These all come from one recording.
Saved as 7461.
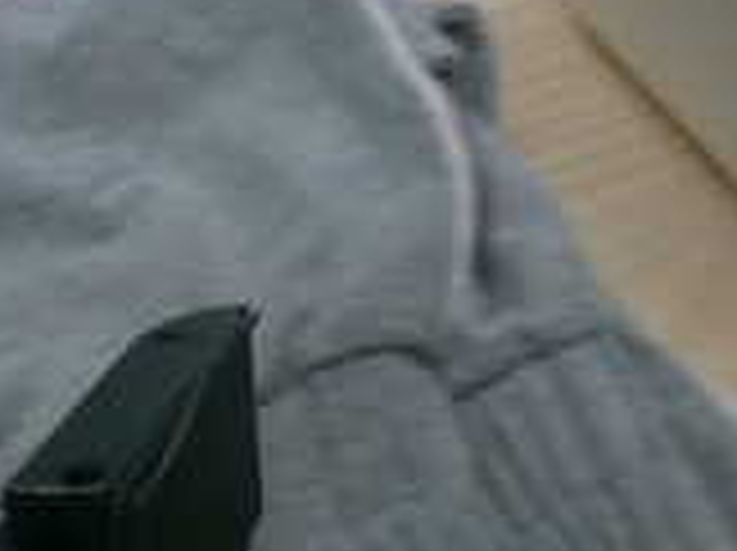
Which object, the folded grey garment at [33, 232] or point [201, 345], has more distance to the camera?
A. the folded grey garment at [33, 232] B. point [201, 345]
A
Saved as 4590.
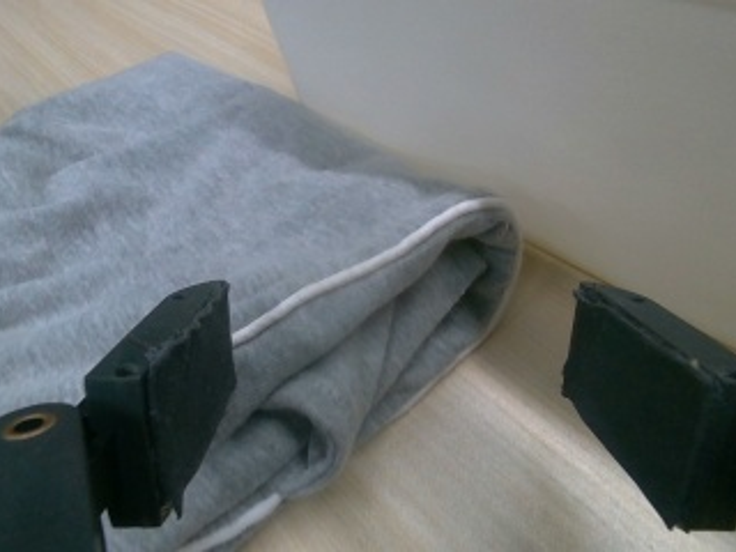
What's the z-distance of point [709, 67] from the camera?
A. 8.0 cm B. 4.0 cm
A
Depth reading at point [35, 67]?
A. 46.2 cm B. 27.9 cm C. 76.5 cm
B
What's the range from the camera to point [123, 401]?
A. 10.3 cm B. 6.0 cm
B
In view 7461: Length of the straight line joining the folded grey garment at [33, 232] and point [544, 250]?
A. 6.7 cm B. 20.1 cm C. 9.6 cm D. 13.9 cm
C
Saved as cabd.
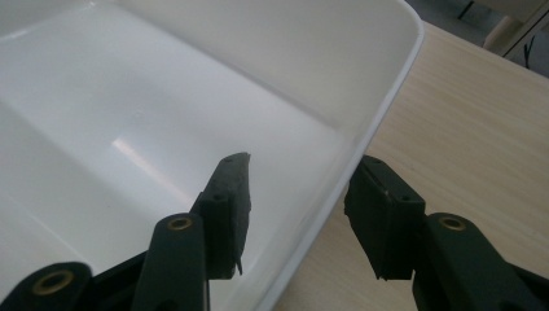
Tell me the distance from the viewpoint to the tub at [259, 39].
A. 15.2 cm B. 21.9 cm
B
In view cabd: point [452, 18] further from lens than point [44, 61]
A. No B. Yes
B
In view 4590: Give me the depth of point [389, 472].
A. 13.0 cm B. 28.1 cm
A
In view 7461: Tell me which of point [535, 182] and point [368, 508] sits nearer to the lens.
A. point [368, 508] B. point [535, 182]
A
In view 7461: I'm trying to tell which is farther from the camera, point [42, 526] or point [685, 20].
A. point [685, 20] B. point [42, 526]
A
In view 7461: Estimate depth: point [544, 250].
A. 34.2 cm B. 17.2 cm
B
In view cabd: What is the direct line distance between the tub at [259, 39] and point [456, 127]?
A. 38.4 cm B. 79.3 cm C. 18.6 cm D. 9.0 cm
C
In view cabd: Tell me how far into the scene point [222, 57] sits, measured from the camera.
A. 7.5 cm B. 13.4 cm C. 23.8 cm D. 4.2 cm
C
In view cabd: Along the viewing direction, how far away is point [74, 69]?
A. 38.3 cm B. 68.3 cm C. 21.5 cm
C
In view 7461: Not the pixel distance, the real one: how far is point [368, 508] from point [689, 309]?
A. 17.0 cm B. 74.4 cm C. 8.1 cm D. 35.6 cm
C
